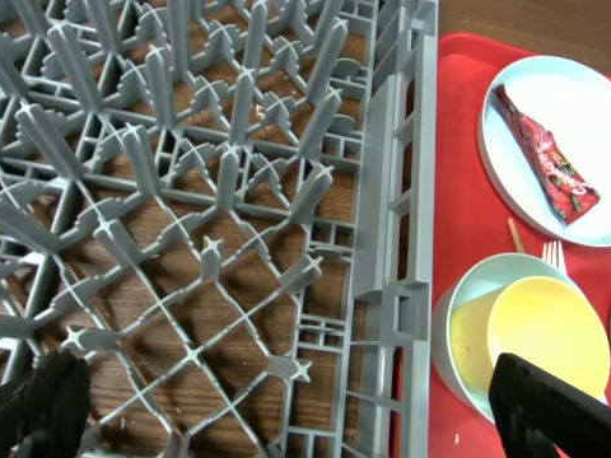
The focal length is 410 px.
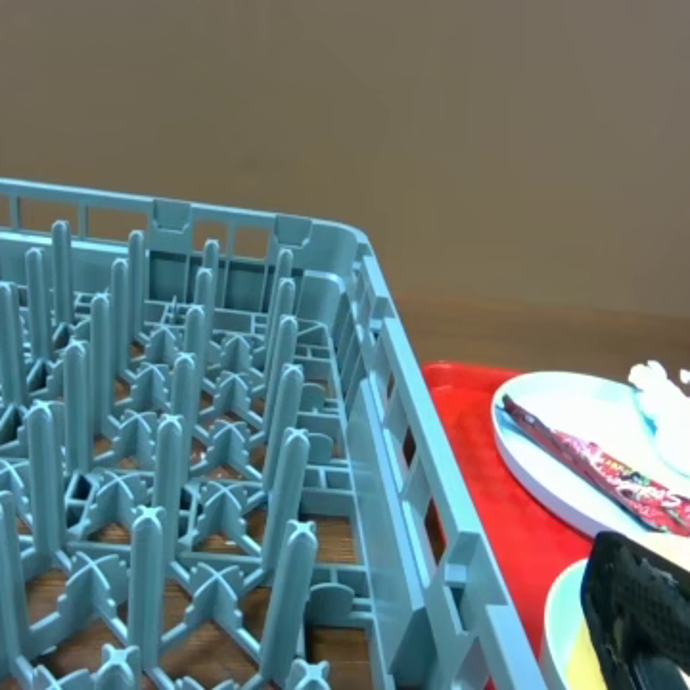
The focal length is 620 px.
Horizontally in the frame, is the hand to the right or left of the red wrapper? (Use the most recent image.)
Left.
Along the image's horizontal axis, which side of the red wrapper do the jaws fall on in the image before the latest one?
Left.
